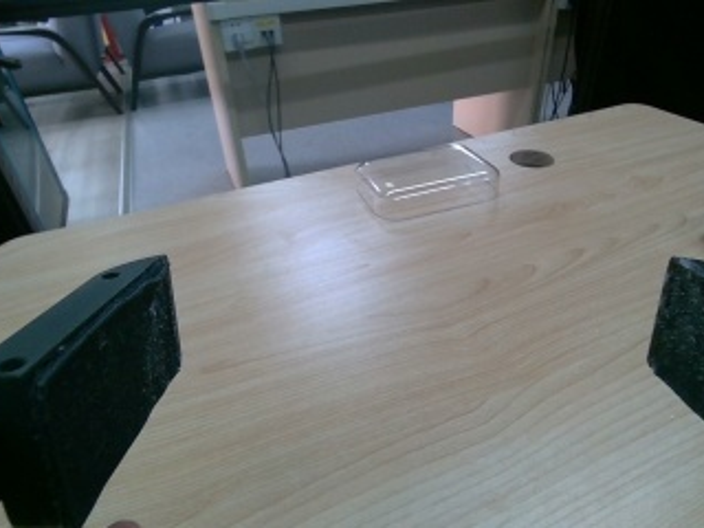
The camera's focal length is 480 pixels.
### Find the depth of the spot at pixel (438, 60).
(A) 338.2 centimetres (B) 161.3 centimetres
B

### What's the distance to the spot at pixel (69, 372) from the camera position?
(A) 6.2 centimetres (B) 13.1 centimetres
A

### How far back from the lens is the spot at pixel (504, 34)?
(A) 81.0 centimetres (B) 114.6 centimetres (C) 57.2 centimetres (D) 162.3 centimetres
D

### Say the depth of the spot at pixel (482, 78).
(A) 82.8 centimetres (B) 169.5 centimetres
B

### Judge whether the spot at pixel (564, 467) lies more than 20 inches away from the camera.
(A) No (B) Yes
A

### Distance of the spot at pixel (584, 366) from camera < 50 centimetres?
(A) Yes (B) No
A

